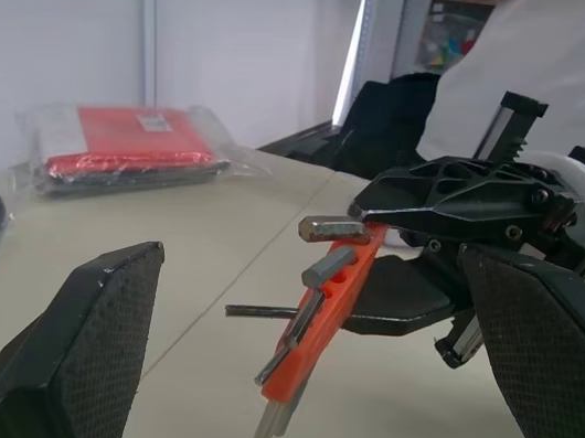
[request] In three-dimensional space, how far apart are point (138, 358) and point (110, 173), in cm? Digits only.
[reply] 49.2
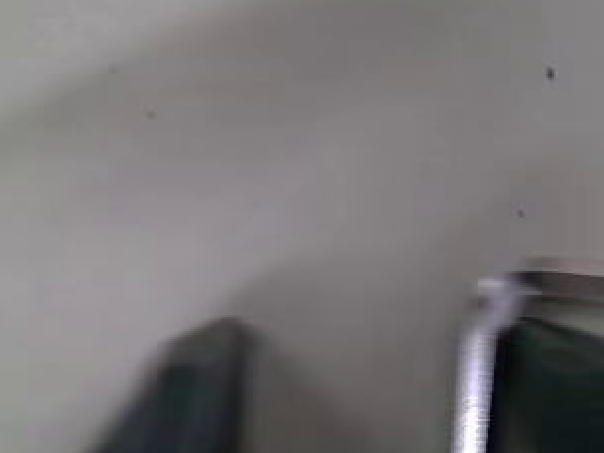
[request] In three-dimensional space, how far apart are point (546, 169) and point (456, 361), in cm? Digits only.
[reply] 2.7
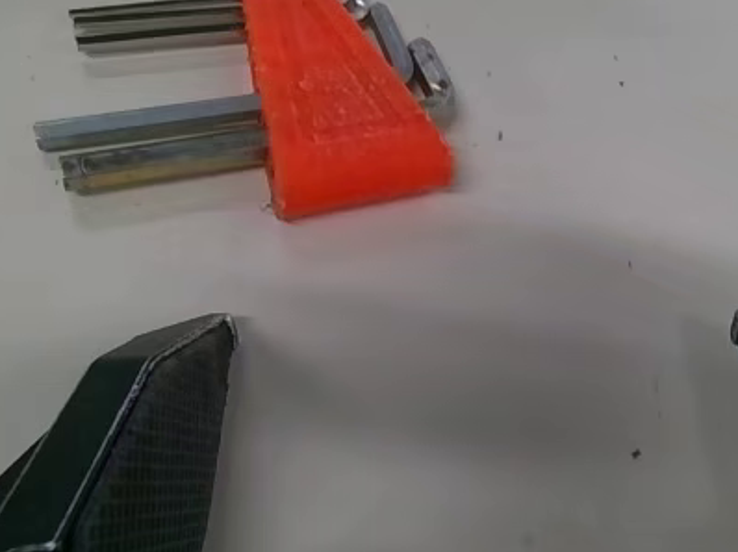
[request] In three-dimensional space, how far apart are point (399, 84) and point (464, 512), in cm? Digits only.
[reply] 6.7
